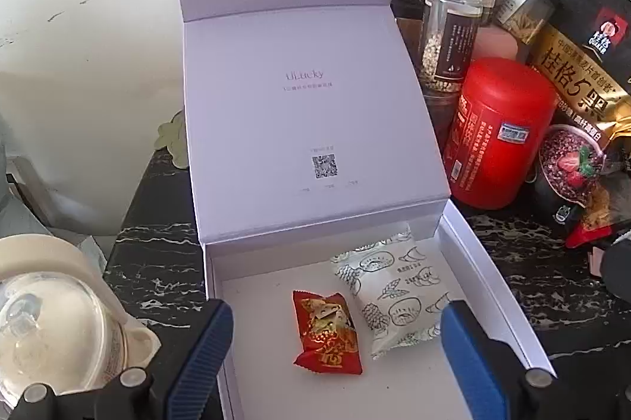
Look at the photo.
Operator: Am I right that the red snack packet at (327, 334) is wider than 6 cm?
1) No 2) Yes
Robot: 1
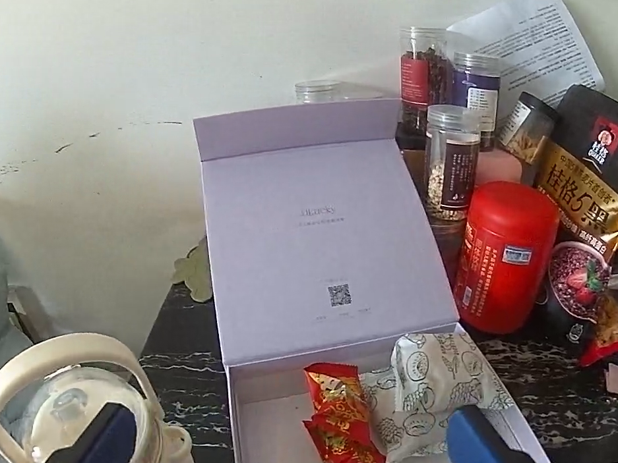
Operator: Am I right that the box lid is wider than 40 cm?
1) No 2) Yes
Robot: 1
